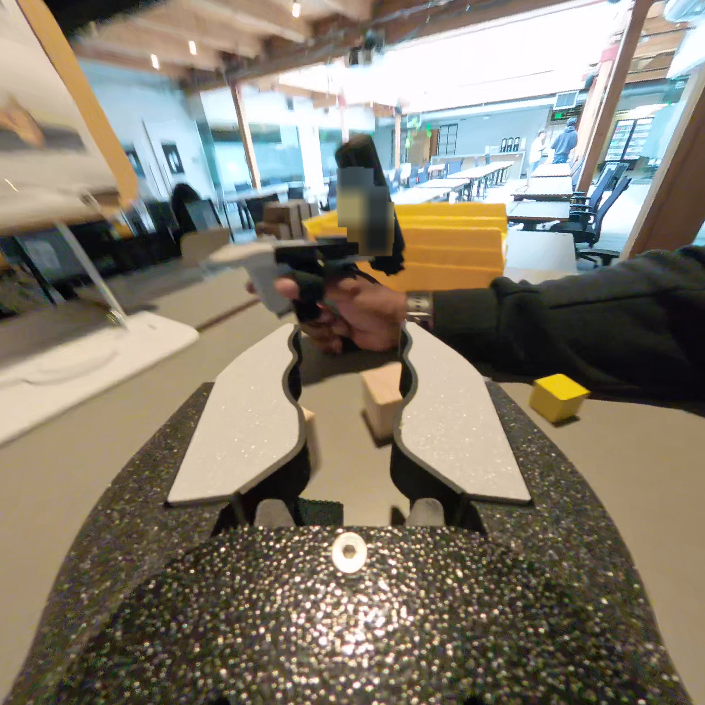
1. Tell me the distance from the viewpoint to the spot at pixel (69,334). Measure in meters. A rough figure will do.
About 0.40 meters.
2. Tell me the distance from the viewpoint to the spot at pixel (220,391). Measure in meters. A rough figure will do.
About 0.09 meters.
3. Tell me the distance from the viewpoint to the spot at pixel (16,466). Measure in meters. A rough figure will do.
About 0.22 meters.
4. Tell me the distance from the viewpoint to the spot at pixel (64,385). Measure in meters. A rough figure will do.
About 0.30 meters.
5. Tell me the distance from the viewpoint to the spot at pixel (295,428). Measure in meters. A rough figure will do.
About 0.08 meters.
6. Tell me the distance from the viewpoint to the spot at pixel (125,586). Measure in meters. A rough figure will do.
About 0.05 meters.
